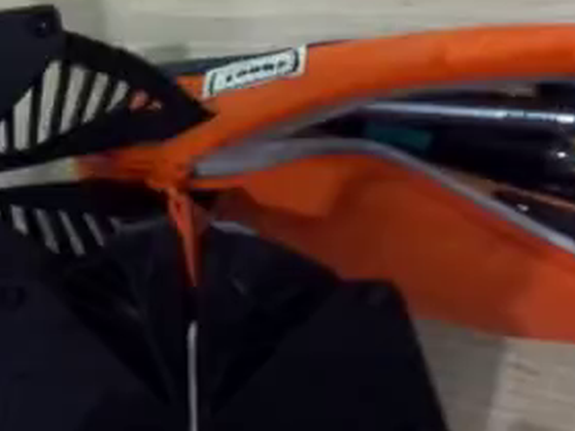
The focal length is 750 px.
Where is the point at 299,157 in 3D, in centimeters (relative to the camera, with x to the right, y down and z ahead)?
(0.3, -1.8, 23.5)

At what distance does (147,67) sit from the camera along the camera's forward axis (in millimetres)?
216

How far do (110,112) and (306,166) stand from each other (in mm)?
62

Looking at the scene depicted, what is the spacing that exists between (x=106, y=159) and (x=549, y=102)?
144mm

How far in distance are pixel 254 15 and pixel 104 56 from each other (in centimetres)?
11.3

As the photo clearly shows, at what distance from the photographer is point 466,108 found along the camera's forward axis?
252 mm

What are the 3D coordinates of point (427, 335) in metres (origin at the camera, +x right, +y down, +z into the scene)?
(0.053, 0.046, 0.304)

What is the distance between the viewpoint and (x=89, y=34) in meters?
0.315

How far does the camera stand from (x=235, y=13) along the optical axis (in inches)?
12.09

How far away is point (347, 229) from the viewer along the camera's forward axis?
0.242 m

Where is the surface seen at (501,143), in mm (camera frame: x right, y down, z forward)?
(70, -24, 262)

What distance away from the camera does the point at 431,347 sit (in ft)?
0.996

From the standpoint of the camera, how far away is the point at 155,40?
31.1cm

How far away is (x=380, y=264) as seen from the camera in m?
0.244

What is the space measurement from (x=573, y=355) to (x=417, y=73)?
0.457 feet

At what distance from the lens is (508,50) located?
0.210 metres

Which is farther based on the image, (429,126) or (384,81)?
(429,126)

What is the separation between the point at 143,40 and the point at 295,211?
0.121 metres

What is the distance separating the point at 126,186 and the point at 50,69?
0.041 m
